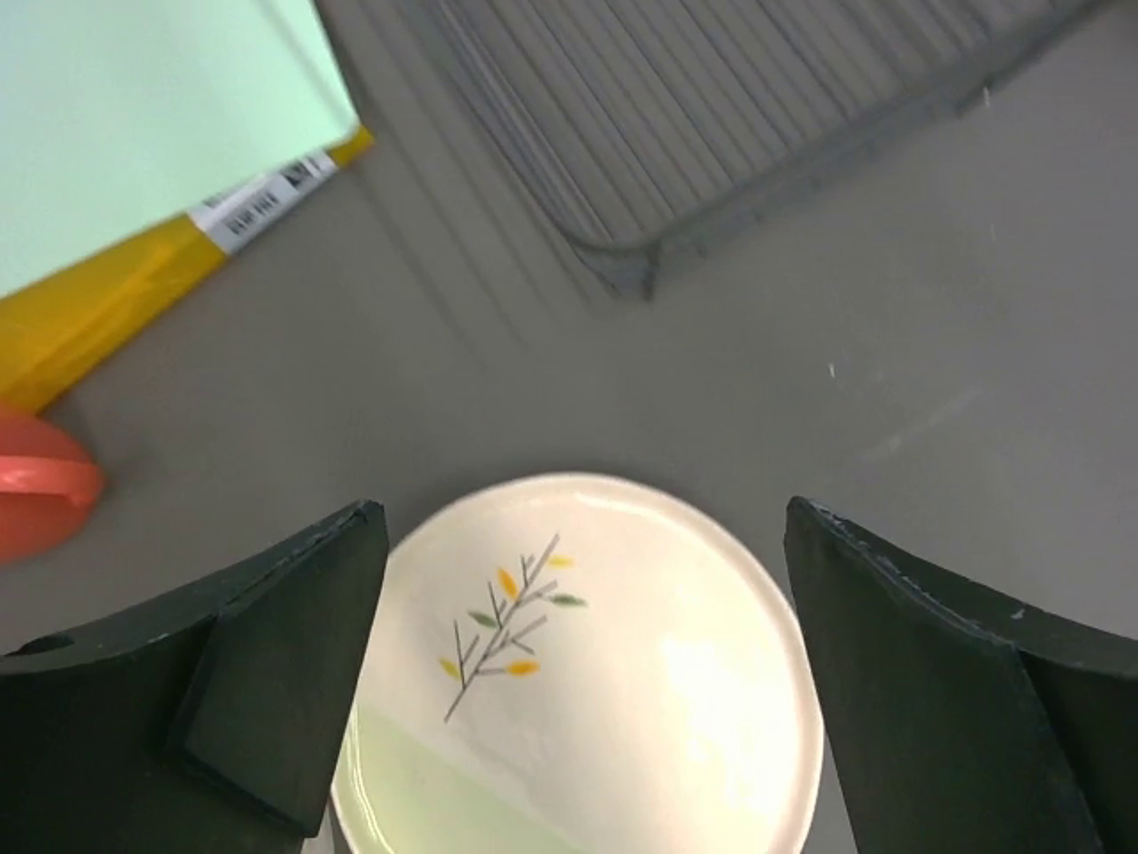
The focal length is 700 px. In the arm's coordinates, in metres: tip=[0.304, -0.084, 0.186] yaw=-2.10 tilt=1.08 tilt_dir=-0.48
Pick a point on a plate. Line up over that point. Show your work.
Plate: at (587, 684)
Where the gripper would land: (620, 545)
Offset right in the picture: about -0.015 m
Offset up in the picture: about -0.060 m
Picture right, in the arm's axes = (cos(yaw), sin(yaw)) = (cos(-2.10), sin(-2.10)) = (-0.505, -0.863)
Picture up, in the arm's axes = (-sin(yaw), cos(yaw)) = (0.863, -0.505)
Move = offset right * picture right + offset up * picture up = -0.015 * (-0.505, -0.863) + (-0.060) * (0.863, -0.505) = (-0.044, 0.043) m
Goal = tip + move = (0.304, -0.084) + (-0.044, 0.043) = (0.260, -0.041) m
Length of the move = sqrt((-0.044)^2 + 0.043^2) = 0.062 m
Lined up before the move (within 0.02 m)? 0.062 >= 0.02, so no
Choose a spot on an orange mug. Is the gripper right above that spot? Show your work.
Orange mug: at (48, 479)
Where the gripper would land: (620, 545)
Offset right in the picture: about -0.213 m
Offset up in the picture: about 0.021 m
Picture right, in the arm's axes = (cos(yaw), sin(yaw)) = (cos(-2.10), sin(-2.10)) = (-0.505, -0.863)
Picture up, in the arm's axes = (-sin(yaw), cos(yaw)) = (0.863, -0.505)
Move = offset right * picture right + offset up * picture up = -0.213 * (-0.505, -0.863) + 0.021 * (0.863, -0.505) = (0.126, 0.173) m
Goal = tip + move = (0.304, -0.084) + (0.126, 0.173) = (0.430, 0.089) m
Length of the move = sqrt(0.126^2 + 0.173^2) = 0.214 m
Lined up (within 0.02 m)? 0.214 >= 0.02, so no
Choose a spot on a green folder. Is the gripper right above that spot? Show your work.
Green folder: at (144, 105)
Where the gripper would land: (620, 545)
Offset right in the picture: about -0.240 m
Offset up in the picture: about 0.221 m
Picture right, in the arm's axes = (cos(yaw), sin(yaw)) = (cos(-2.10), sin(-2.10)) = (-0.505, -0.863)
Picture up, in the arm's axes = (-sin(yaw), cos(yaw)) = (0.863, -0.505)
Move = offset right * picture right + offset up * picture up = -0.240 * (-0.505, -0.863) + 0.221 * (0.863, -0.505) = (0.312, 0.096) m
Goal = tip + move = (0.304, -0.084) + (0.312, 0.096) = (0.616, 0.012) m
Length of the move = sqrt(0.312^2 + 0.096^2) = 0.326 m
Lined up (within 0.02 m)? 0.326 >= 0.02, so no
